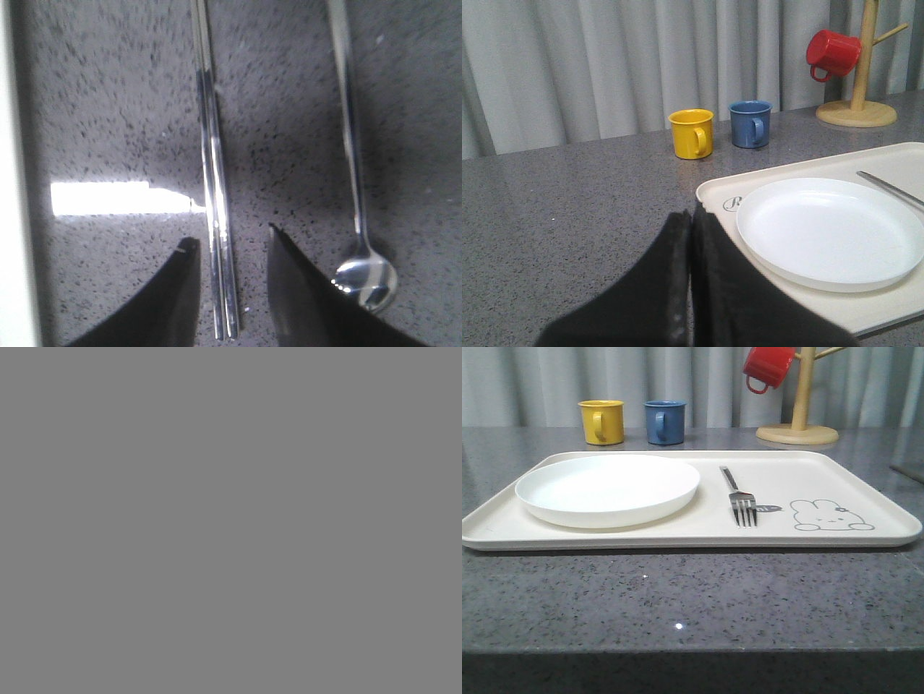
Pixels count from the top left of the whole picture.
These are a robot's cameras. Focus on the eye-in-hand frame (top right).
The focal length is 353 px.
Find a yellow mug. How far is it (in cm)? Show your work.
Location: (691, 132)
Edges: (673, 137), (712, 131)
Size in pixels = sqrt((712 - 673)^2 + (137 - 131)^2) = 39 px
Real size ≈ 7.0 cm
Depth = focal length * real size / size in pixels = 353 * 7.0 / 39 = 63.4 cm
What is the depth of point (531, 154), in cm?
69.2
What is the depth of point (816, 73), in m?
0.790
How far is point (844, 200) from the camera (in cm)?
44.0
